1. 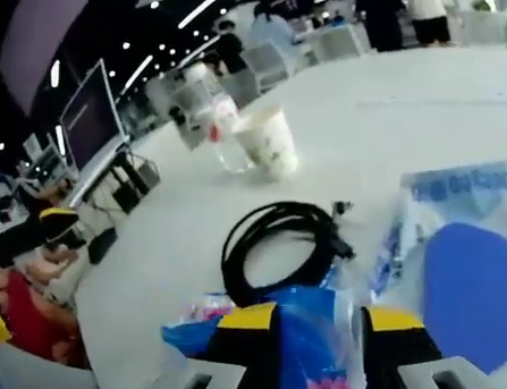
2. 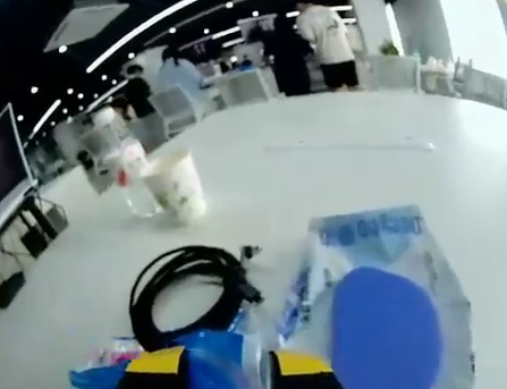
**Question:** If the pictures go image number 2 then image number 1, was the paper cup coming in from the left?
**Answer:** yes

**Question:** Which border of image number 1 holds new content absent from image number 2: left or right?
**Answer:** left

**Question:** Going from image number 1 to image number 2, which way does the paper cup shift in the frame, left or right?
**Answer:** left

